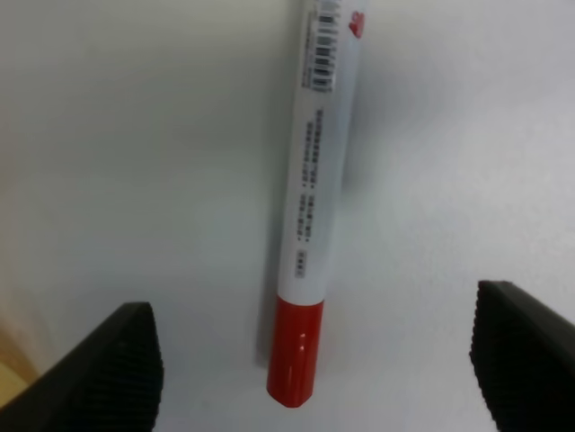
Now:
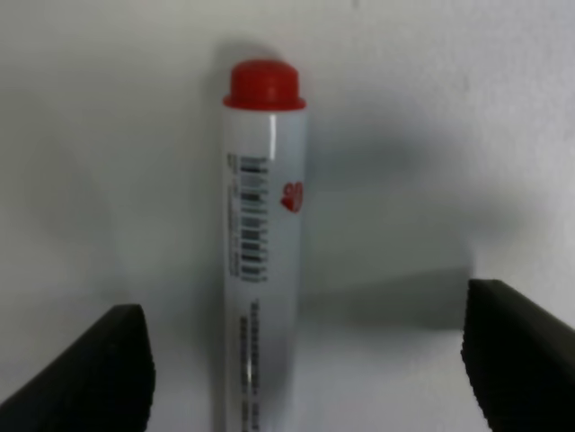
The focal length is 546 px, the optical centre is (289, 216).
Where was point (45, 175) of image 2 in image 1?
[159, 10]
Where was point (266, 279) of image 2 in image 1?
[331, 90]
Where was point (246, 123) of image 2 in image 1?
out of view
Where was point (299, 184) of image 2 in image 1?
[363, 16]
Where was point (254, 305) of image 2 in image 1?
[319, 112]
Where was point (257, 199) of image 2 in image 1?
[331, 21]
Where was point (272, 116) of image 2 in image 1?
out of view
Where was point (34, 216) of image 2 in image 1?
[147, 44]
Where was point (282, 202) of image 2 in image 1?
[350, 26]
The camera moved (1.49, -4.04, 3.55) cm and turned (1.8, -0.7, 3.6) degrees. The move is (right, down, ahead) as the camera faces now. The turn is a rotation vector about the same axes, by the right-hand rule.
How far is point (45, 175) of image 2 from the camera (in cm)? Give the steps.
Match in image 1: (159, 10)
Lens distortion: small
Corrected for the turn = (159, 10) rotated by (-1.8, 0.7, -3.6) degrees = (155, 38)
Disparity in y = 38 - 175 = -137 px
Pixels from centre = 38 - 216 = -178 px
Depth = (focal length * move down - pixels from centre * move ahead) / disparity = (546 * (-4.04) - (-178) * 3.55) / (-137) = (-2205.84 - (-631.9)) / (-137) = -1573.94 / (-137) = 11.5 cm
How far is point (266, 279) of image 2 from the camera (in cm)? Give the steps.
Match in image 1: (331, 90)
Lens distortion: small
Corrected for the turn = (331, 90) rotated by (-1.8, 0.7, -3.6) degrees = (330, 105)
Disparity in y = 105 - 279 = -174 px
Pixels from centre = 105 - 216 = -111 px
Depth = (focal length * move down - pixels from centre * move ahead) / disparity = (546 * (-4.04) - (-111) * 3.55) / (-174) = (-2205.84 - (-394.05)) / (-174) = -1811.79 / (-174) = 10.4 cm
